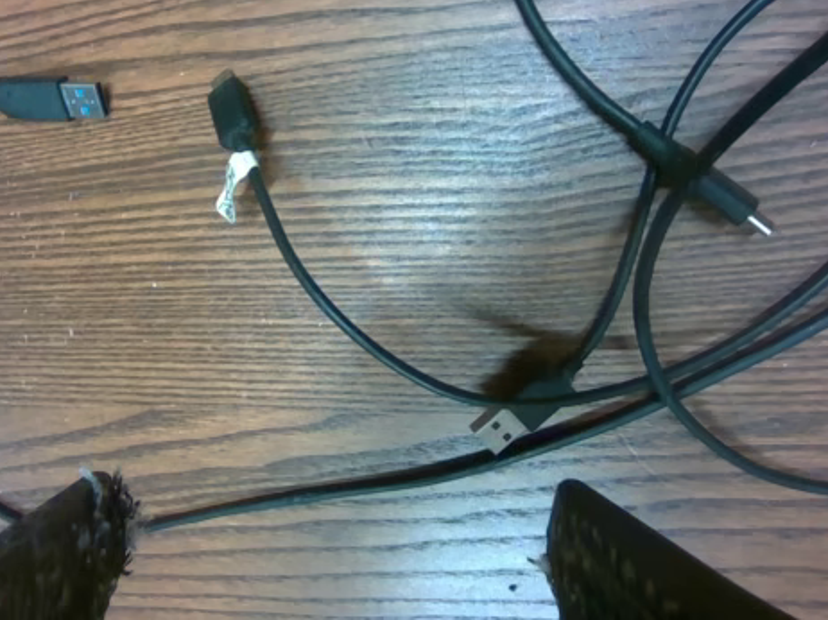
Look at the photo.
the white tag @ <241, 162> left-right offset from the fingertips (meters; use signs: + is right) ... -0.032
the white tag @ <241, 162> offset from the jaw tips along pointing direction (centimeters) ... 10.1
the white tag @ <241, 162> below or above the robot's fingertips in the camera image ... above
